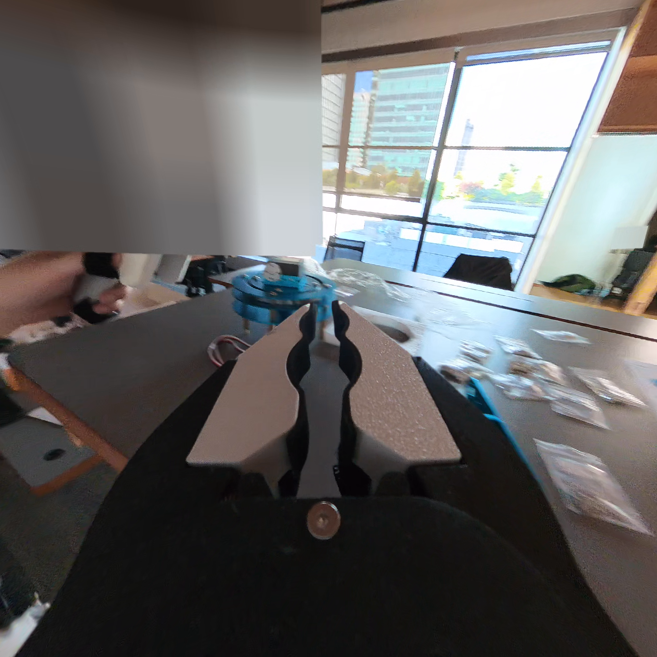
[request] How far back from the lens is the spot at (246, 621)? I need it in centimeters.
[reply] 4.0 centimeters or so.
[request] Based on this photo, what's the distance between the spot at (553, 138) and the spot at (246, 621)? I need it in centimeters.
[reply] Just about 387.6 centimeters.
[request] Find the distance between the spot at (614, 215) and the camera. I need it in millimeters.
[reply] Approximately 2262 millimeters.
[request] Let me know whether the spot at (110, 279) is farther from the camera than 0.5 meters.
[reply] No
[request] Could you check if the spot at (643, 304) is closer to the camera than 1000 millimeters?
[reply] No
